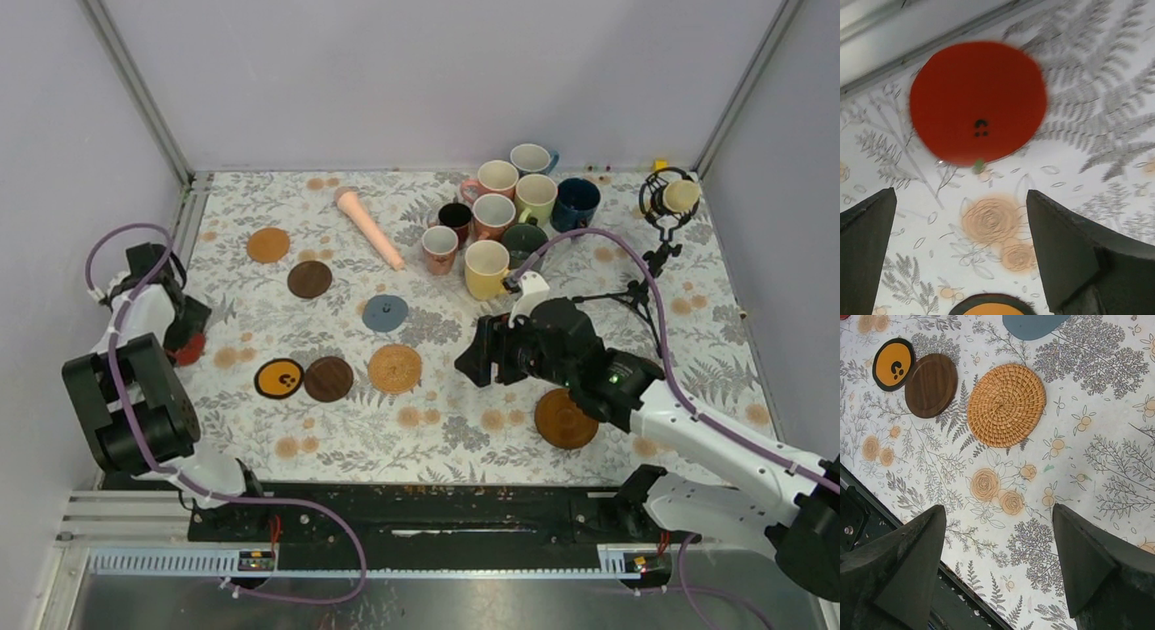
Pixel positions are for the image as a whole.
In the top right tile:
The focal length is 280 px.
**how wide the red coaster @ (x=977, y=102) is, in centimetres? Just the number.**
8.5

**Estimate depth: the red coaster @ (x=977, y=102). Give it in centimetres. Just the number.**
17.3

